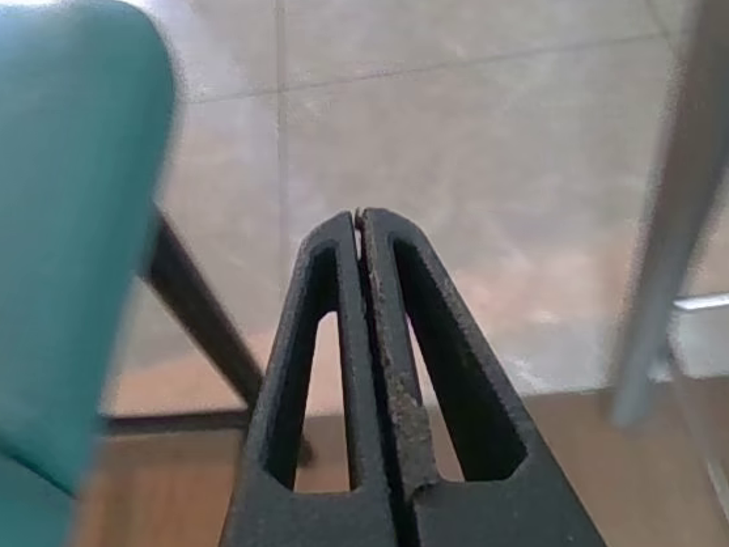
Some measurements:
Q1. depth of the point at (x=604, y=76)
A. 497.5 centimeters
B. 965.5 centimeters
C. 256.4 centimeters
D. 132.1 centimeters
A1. D. 132.1 centimeters

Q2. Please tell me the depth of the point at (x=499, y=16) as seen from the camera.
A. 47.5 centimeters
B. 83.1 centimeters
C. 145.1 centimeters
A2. C. 145.1 centimeters

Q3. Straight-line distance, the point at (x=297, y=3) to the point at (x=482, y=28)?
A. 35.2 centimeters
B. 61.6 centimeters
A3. A. 35.2 centimeters

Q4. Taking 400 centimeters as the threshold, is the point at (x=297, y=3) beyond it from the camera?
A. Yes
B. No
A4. B. No

